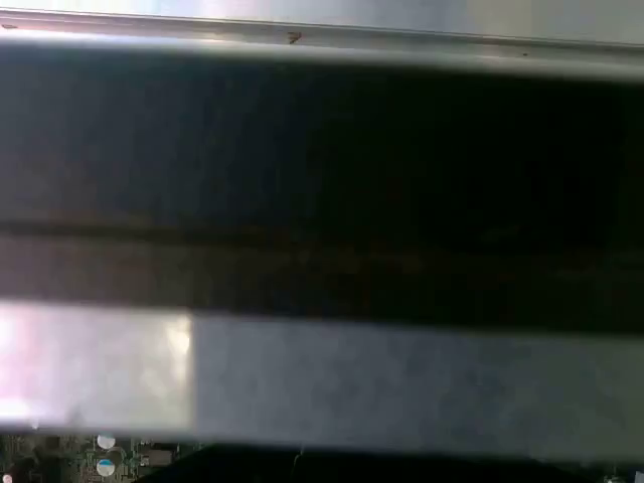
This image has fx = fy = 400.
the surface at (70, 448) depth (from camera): 17.3 cm.
